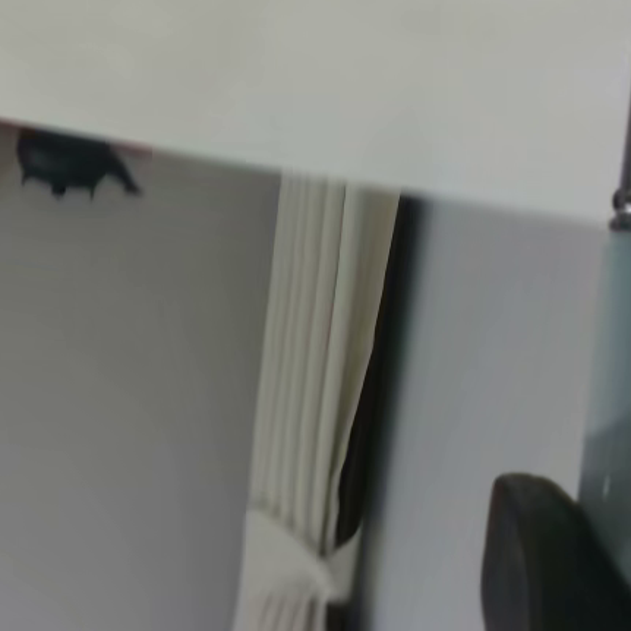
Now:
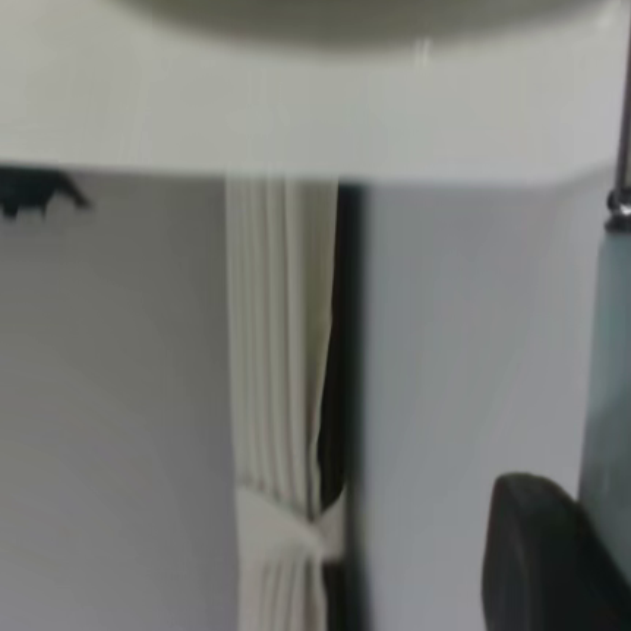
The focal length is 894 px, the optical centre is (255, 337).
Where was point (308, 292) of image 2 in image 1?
[354, 319]
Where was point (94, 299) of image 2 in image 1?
[129, 294]
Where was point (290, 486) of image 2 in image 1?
[306, 517]
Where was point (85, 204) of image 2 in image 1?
[135, 190]
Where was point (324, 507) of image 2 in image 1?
[337, 544]
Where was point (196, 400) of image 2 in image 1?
[217, 412]
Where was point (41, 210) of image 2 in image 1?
[90, 191]
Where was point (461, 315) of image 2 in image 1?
[523, 367]
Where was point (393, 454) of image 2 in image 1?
[421, 501]
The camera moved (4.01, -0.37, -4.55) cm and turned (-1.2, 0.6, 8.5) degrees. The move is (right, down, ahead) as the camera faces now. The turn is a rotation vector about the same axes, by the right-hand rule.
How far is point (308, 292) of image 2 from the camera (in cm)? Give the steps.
Same point in image 1: (354, 319)
Lens distortion: small
Corrected for the turn = (354, 319) rotated by (1.2, -0.6, -8.5) degrees = (340, 287)
Parallax in x = 340 − 308 = 32 px
Pixels from centre = 340 − 255 = 85 px
Depth = (focal length × move right − pixels from centre × move ahead) ÷ parallax = (894 × 4.01 − 85 × (-4.55)) ÷ 32 = (3584.94 − (-386.75)) ÷ 32 = 3971.69 ÷ 32 = 124.1 cm
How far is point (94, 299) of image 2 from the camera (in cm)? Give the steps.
Same point in image 1: (129, 294)
Lens distortion: small
Corrected for the turn = (129, 294) rotated by (1.2, -0.6, -8.5) degrees = (113, 295)
Parallax in x = 113 − 94 = 19 px
Pixels from centre = 113 − 255 = -142 px
Depth = (focal length × move right − pixels from centre × move ahead) ÷ parallax = (894 × 4.01 − (-142) × (-4.55)) ÷ 19 = (3584.94 − 646.1) ÷ 19 = 2938.84 ÷ 19 = 154.7 cm
